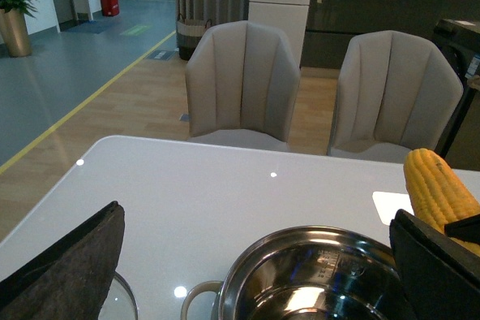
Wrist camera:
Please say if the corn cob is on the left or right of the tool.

right

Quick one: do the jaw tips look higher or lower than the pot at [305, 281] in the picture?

higher

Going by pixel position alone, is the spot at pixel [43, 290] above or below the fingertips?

below

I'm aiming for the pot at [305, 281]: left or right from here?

right

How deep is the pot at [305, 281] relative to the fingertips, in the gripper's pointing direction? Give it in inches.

approx. 7.1 inches

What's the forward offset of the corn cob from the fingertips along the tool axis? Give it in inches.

approx. 4.7 inches

